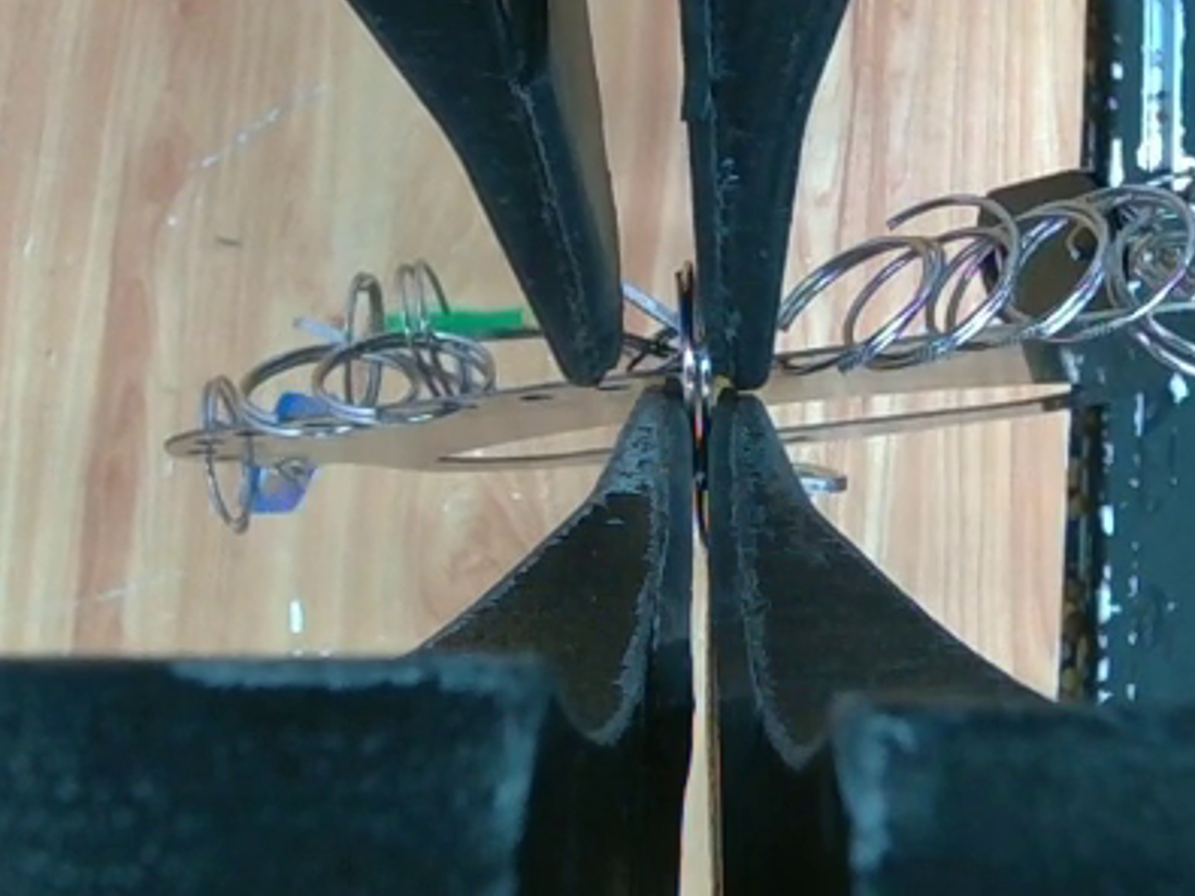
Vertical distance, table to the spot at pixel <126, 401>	0.00 m
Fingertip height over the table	0.22 m
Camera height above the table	0.37 m
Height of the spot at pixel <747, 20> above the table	0.27 m
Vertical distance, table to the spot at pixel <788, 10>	0.27 m
